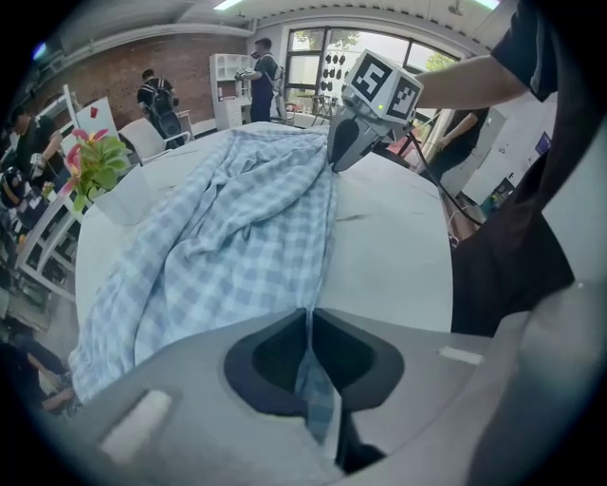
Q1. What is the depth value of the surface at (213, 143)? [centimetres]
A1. 32.1 centimetres

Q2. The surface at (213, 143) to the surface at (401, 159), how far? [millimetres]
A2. 1786 millimetres

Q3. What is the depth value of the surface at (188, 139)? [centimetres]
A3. 106.3 centimetres

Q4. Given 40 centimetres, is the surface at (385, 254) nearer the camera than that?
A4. Yes

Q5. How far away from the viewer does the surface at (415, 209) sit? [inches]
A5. 8.7 inches

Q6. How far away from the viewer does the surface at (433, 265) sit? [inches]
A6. 5.7 inches

